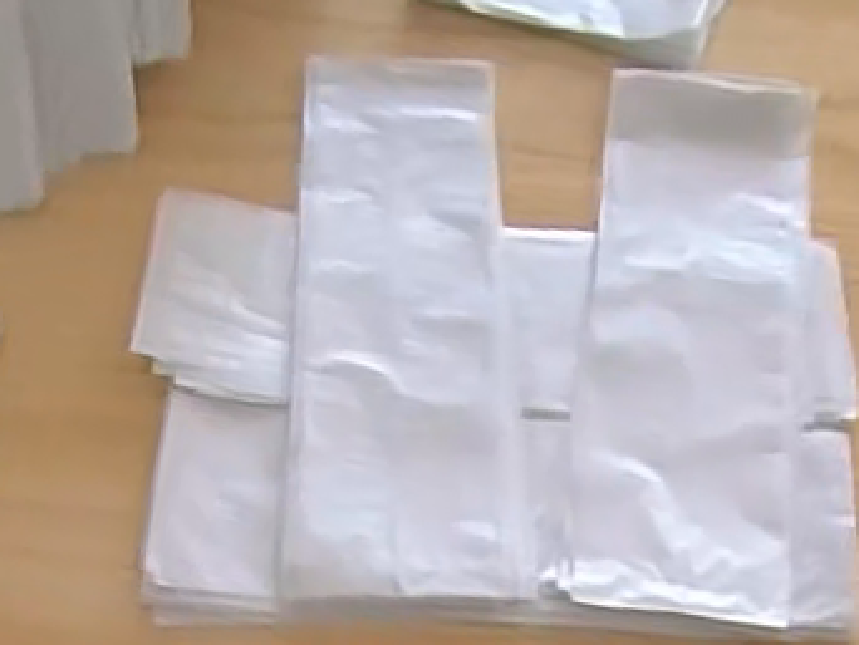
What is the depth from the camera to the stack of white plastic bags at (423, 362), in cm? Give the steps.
Edge pixels: (409, 59), (406, 604)
Physical size across the view ≈ 20.6 cm
Apparent size = √((409 − 406)² + (604 − 59)²) = 545 px
Focal length ≈ 1560 px
Depth = focal length × physical size / apparent size = 1560 × 20.6 / 545 = 59.0 cm
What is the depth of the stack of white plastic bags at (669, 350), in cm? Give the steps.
Edge pixels: (712, 75), (673, 615)
Physical size across the view ≈ 20.7 cm
Apparent size = √((712 − 673)² + (615 − 75)²) = 541 px
Depth = focal length × physical size / apparent size = 1560 × 20.7 / 541 = 59.7 cm
